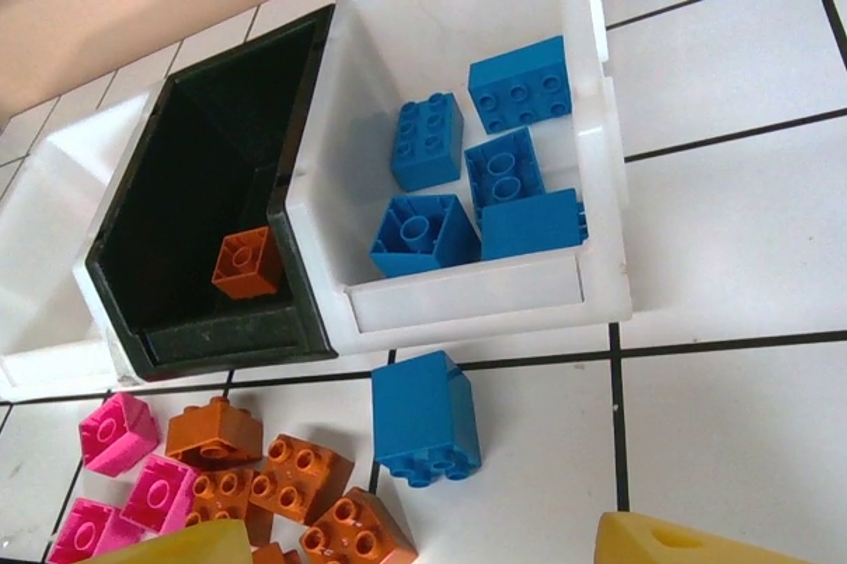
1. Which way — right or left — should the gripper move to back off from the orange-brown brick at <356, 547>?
right
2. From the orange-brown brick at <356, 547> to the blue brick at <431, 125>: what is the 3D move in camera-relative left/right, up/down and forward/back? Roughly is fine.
31mm right, 186mm up and 86mm forward
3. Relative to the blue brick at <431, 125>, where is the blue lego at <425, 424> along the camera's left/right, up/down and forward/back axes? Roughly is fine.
6mm left, 142mm down and 84mm back
